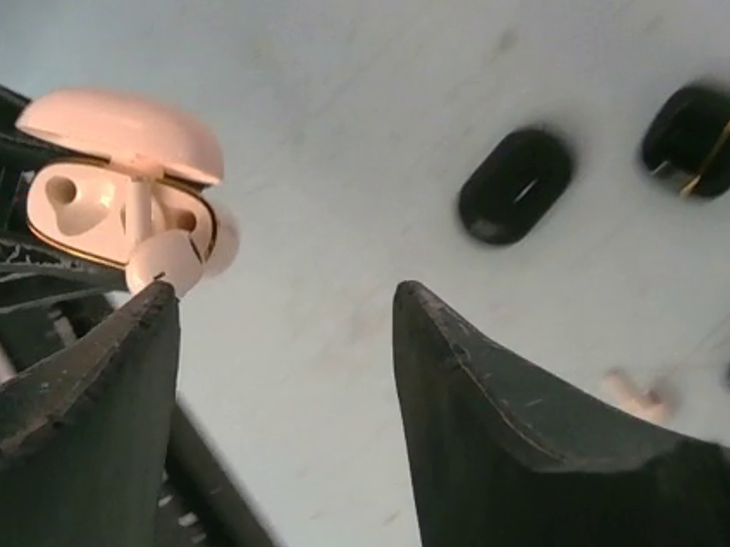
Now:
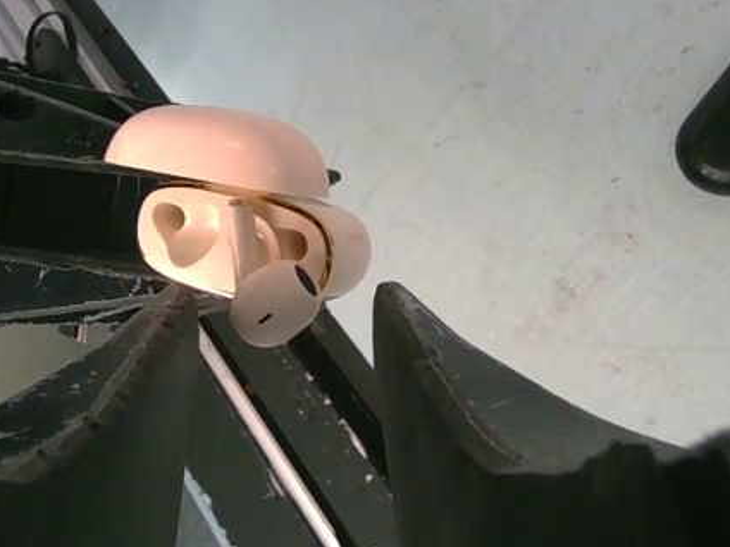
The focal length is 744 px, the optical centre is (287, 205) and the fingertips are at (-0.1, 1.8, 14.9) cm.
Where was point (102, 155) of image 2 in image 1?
[6, 124]
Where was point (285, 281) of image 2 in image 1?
[180, 247]
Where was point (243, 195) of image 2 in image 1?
[142, 175]
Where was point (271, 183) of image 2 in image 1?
[180, 162]
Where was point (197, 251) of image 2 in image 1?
[85, 224]
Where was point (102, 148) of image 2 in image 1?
[6, 118]
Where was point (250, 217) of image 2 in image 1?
[148, 195]
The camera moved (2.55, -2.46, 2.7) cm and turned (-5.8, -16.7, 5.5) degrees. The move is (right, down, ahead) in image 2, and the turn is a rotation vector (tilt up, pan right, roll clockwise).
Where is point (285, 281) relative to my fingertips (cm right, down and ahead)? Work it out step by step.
In image 1: (180, 247)
Lens distortion: small
Corrected for the turn = (180, 247) rotated by (5.8, 16.7, -5.5) degrees = (399, 171)
Shift in x = 399 - 285 = 114 px
Pixels from centre = 399 - 287 = 112 px
Depth = (focal length * move right - pixels from centre * move ahead) / shift = (744 * 2.55 - 112 * 2.7) / 114 = (1897.2 - 302.4) / 114 = 1594.8 / 114 = 14.0 cm
Right of the camera = (x - centre x) * depth / focal length = (285 - 287) * 14.0 / 744 = 0.0 cm
Down from the camera = (y - centre y) * depth / focal length = (281 - 205) * 14.0 / 744 = 1.4 cm
Offset = (right, down, depth) - fingertips = (0.0, 1.4, 14.0) - (-0.1, 1.8, 14.9) = (0.1, -0.4, -0.9) cm
If I closed now, would that point be between the fingertips? yes
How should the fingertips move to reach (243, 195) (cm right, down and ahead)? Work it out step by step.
In image 1: (142, 175)
Lens distortion: small
Corrected for the turn = (142, 175) rotated by (5.8, 16.7, -5.5) degrees = (355, 103)
Shift in x = 355 - 243 = 112 px
Pixels from centre = 355 - 287 = 68 px
Depth = (focal length * move right - pixels from centre * move ahead) / shift = (744 * 2.55 - 68 * 2.7) / 112 = (1897.2 - 183.6) / 112 = 1713.6 / 112 = 15.3 cm
Right of the camera = (x - centre x) * depth / focal length = (243 - 287) * 15.3 / 744 = -0.9 cm
Down from the camera = (y - centre y) * depth / focal length = (195 - 205) * 15.3 / 744 = -0.2 cm
Offset = (right, down, depth) - fingertips = (-0.9, -0.2, 15.3) - (-0.1, 1.8, 14.9) = (-0.8, -2.0, 0.4) cm
If I closed now, would that point be between the fingertips? no
